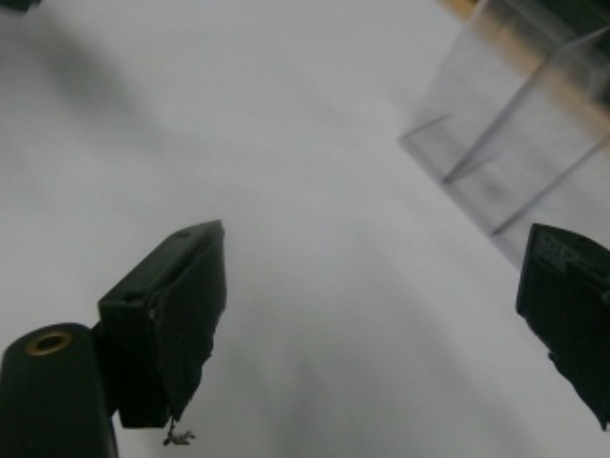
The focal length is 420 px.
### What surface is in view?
A smooth, plain white or light grey surface fills most of the view.

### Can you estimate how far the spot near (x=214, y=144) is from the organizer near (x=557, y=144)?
Straight line: 166 mm.

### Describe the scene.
Two dark gripper fingers, with ragged edges, reach in from the left and right over a pale surface. A clear, see-through container with dividers sits at the upper right, near a brownish edge. The middle of the surface is empty.

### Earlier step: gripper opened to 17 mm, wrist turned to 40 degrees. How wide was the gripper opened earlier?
17 mm

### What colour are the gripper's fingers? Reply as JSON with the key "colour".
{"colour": "black"}

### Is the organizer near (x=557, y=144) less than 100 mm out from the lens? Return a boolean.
false

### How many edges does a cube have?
12 edges

